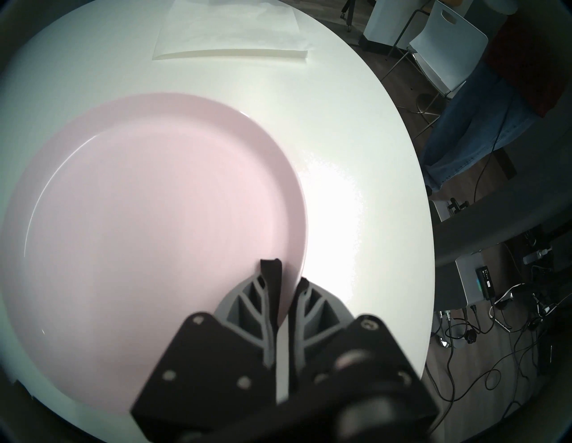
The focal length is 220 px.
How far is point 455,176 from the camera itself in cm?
130.2

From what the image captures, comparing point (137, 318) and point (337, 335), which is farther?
point (137, 318)

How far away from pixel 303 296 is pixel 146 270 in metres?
0.089

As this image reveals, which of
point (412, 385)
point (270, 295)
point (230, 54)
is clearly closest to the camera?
point (412, 385)

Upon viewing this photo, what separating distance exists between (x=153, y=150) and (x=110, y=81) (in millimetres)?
108

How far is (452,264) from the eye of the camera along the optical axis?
2.036 feet

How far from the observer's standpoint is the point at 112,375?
89mm

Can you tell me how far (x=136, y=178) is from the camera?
135mm

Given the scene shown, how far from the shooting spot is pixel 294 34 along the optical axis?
242 mm

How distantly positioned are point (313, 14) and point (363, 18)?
75.1 cm

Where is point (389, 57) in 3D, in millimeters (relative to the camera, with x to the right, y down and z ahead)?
(1034, -1621, 1895)

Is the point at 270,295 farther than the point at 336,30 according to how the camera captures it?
No

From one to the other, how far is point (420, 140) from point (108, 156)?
67.37 inches

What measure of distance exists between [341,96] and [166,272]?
212 mm

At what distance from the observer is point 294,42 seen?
22.4 centimetres

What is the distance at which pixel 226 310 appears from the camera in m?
0.082

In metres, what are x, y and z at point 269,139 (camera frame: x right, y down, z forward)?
(-0.010, -0.055, 0.146)

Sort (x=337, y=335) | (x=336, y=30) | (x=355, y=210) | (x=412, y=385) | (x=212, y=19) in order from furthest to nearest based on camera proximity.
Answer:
(x=336, y=30) → (x=212, y=19) → (x=355, y=210) → (x=337, y=335) → (x=412, y=385)

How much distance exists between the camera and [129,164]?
0.449ft

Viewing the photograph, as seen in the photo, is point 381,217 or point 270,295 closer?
point 270,295

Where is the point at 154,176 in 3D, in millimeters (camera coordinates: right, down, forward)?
(-87, -29, 137)

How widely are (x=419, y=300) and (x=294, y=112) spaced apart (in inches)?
6.71

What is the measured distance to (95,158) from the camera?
0.133 m
